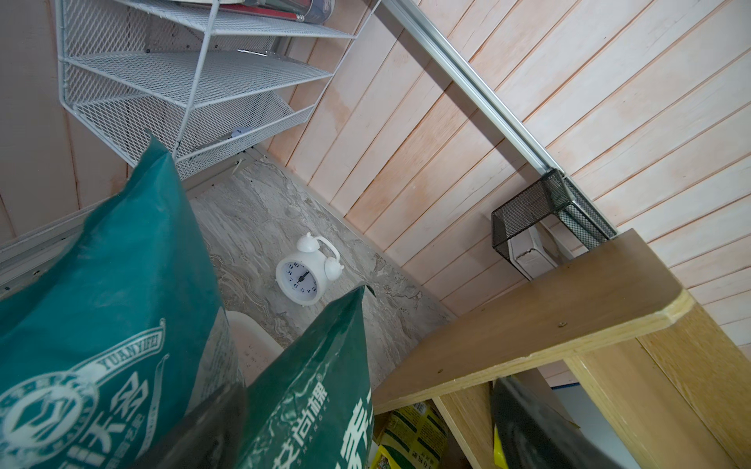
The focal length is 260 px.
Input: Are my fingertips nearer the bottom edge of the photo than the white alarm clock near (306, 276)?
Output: Yes.
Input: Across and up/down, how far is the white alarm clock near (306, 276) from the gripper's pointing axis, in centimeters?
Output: It's 10.2 cm left and 15.3 cm down in the gripper's frame.
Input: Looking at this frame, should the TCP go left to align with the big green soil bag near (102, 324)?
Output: Yes
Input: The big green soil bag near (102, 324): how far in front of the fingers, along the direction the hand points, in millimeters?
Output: I'd say 17 mm.
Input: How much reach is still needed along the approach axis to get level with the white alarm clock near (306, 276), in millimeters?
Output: About 289 mm, forward only.
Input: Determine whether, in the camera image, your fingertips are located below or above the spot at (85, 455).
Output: The fingertips appear above the spot at (85, 455) in the camera image.
